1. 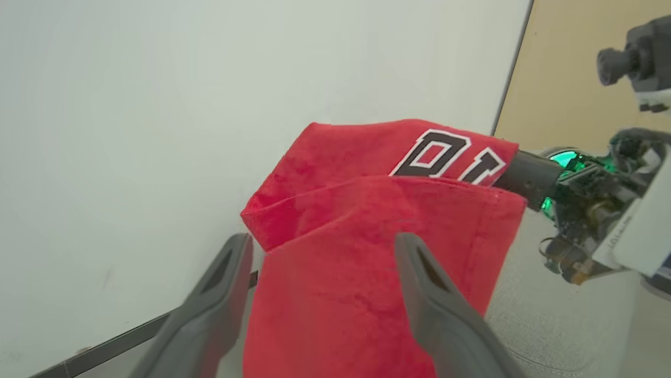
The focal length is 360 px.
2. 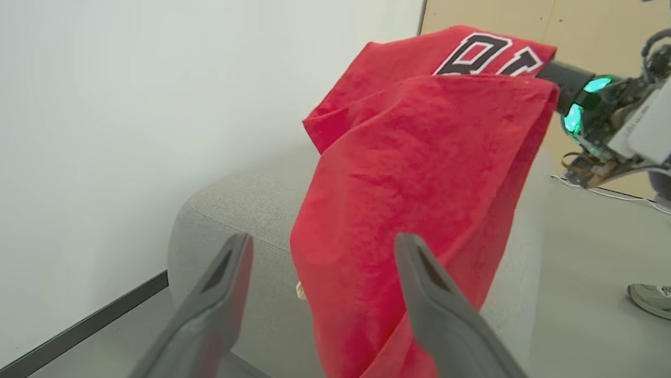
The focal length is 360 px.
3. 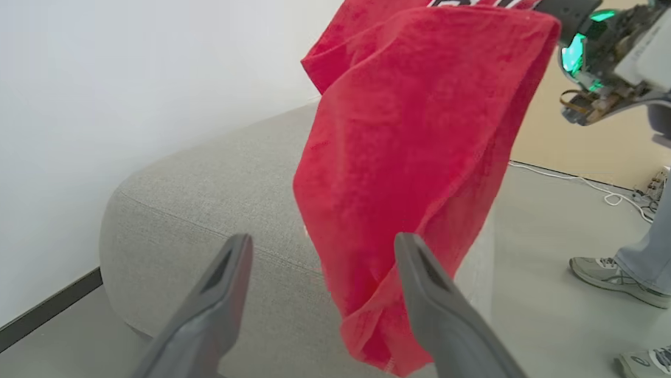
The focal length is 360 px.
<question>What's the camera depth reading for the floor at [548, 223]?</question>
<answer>1.299m.</answer>
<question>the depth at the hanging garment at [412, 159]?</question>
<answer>0.179m.</answer>
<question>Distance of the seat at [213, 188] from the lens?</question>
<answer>0.490m.</answer>
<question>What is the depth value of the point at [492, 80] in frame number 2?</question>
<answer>0.174m.</answer>
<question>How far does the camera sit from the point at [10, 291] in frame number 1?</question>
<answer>0.531m.</answer>
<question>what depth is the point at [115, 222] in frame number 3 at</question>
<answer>0.498m.</answer>
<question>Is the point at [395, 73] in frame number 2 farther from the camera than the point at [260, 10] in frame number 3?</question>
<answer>No.</answer>
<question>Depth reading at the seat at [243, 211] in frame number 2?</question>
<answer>0.536m.</answer>
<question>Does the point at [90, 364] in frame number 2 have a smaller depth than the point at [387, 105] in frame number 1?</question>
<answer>Yes.</answer>
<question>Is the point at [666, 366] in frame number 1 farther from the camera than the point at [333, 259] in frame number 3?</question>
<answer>Yes.</answer>
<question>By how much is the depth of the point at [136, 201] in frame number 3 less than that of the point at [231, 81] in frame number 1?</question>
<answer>0.207m.</answer>
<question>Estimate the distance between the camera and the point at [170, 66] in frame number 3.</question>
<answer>0.759m.</answer>
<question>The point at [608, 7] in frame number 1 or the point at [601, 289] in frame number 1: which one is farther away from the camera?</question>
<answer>The point at [608, 7] in frame number 1.</answer>
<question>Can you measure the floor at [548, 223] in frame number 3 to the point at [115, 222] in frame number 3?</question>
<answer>1.348m.</answer>
